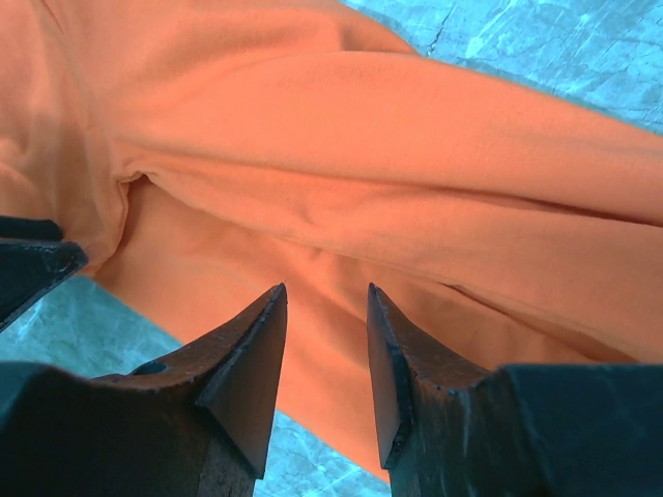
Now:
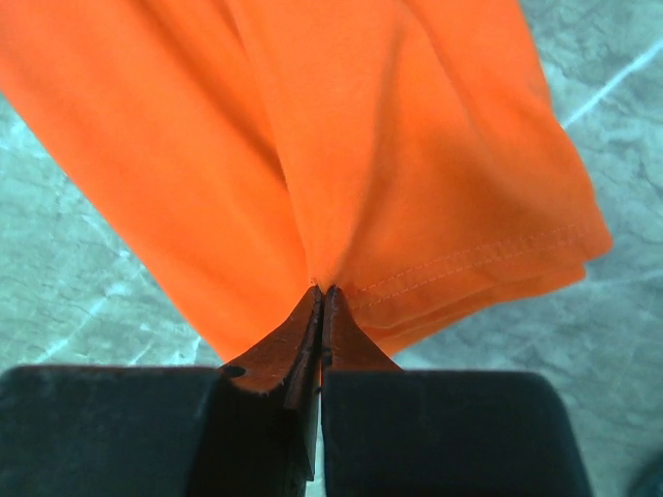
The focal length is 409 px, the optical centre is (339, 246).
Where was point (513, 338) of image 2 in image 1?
out of view
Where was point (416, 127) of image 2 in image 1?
hidden
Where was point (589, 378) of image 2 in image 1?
out of view
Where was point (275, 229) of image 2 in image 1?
hidden
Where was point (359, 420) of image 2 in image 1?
on the gripper
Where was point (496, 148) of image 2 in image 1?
out of view
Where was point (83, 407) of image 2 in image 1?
on the gripper
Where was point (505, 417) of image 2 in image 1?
on the gripper
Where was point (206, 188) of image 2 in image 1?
hidden
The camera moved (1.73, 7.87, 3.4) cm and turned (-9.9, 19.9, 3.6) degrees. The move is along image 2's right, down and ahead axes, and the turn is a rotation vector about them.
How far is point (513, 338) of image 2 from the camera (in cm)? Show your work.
In image 1: out of view, so can't triangulate
Depth ≈ 19.2 cm
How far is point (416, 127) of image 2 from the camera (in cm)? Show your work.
In image 1: hidden, so can't triangulate
Depth ≈ 16.0 cm
